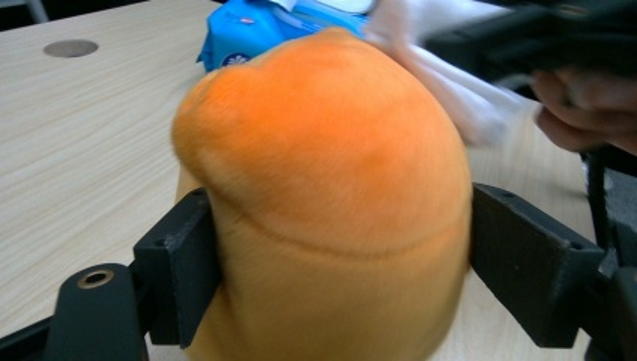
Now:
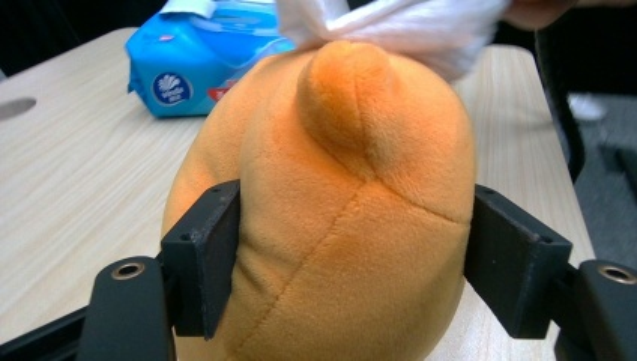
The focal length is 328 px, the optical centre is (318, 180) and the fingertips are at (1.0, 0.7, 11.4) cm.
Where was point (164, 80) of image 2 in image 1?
[235, 59]
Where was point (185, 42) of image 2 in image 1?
[264, 30]
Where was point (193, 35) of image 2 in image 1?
[273, 24]
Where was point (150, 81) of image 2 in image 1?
[222, 57]
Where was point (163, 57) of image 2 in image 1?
[239, 38]
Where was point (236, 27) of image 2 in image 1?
[313, 27]
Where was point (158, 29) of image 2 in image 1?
[241, 10]
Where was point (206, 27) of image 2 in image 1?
[287, 21]
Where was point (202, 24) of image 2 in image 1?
[283, 17]
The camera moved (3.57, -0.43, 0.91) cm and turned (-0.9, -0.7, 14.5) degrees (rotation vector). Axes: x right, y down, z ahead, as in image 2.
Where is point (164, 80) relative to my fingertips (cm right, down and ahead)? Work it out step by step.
Match in image 1: (235, 59)
Lens distortion: small
Without the rotation = (235, 59) rotated by (0.9, 0.7, -14.5) degrees = (210, 78)
Parallax in x = 210 − 164 = 46 px
Pixels from centre = 210 − 318 = -108 px
Depth = (focal length × move right − pixels from centre × move ahead) / parallax = (328 × 3.57 − (-108) × 0.91) / 46 = (1170.96 − (-98.28)) / 46 = 1269.24 / 46 = 27.6 cm
Right of the camera ≈ -13.1 cm
Down from the camera ≈ -8.5 cm
From the fingertips = (right, down, depth) − fingertips = (-13.1, -8.5, 27.6) − (1.0, 0.7, 11.4) = (-14.1, -9.2, 16.2) cm
Between the fingers? no
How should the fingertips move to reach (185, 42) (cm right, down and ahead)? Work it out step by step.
Match in image 1: (264, 30)
Lens distortion: small
Without the rotation = (264, 30) rotated by (0.9, 0.7, -14.5) degrees = (231, 42)
Parallax in x = 231 − 185 = 46 px
Pixels from centre = 231 − 318 = -87 px
Depth = (focal length × move right − pixels from centre × move ahead) / parallax = (328 × 3.57 − (-87) × 0.91) / 46 = (1170.96 − (-79.17)) / 46 = 1250.13 / 46 = 27.2 cm
Right of the camera ≈ -11.2 cm
Down from the camera ≈ -11.6 cm
From the fingertips = (right, down, depth) − fingertips = (-11.2, -11.6, 27.2) − (1.0, 0.7, 11.4) = (-12.2, -12.3, 15.8) cm
Between the fingers? no
